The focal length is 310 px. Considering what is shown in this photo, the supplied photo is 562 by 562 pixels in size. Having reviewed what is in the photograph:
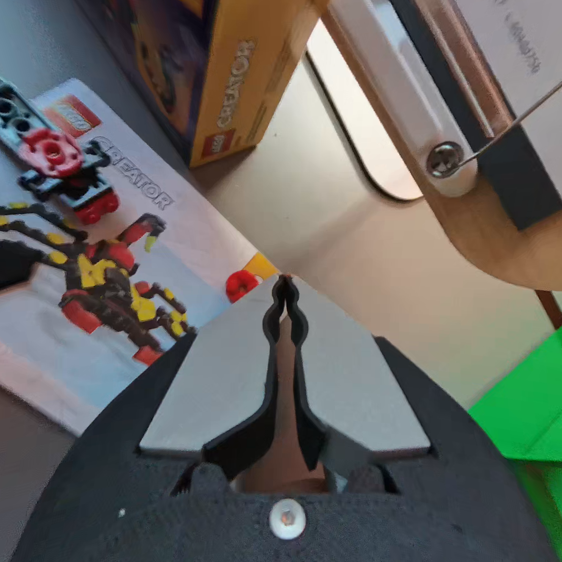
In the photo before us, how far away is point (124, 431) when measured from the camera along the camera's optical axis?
6.5 cm

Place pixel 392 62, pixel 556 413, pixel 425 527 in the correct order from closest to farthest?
pixel 425 527, pixel 392 62, pixel 556 413

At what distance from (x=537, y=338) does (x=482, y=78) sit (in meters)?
0.20

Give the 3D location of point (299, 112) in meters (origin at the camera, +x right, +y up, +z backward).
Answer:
(0.011, 0.095, -0.186)

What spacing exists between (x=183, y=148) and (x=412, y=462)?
0.475ft

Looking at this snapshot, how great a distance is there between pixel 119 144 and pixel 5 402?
10.9cm

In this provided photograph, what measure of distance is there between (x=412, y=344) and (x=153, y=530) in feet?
0.54

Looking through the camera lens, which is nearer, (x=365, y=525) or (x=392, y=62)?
(x=365, y=525)

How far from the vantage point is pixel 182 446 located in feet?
0.20

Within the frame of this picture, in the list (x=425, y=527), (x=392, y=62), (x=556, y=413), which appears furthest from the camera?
(x=556, y=413)

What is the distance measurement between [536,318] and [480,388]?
0.09 m

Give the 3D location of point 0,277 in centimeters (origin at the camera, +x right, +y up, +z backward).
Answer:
(-9.8, 0.0, -10.9)

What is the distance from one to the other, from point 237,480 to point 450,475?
0.317 ft

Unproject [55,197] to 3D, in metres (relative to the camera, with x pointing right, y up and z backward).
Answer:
(-0.087, 0.031, -0.124)

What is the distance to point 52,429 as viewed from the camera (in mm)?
105

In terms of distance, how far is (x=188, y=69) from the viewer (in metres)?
0.11

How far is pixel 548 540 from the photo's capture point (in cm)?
4.6

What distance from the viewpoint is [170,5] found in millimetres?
99

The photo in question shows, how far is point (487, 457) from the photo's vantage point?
0.194 ft

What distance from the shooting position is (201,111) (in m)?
0.12

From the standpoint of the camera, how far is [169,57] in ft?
0.37

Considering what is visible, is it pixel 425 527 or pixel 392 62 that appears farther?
pixel 392 62

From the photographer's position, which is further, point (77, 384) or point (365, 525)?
point (77, 384)
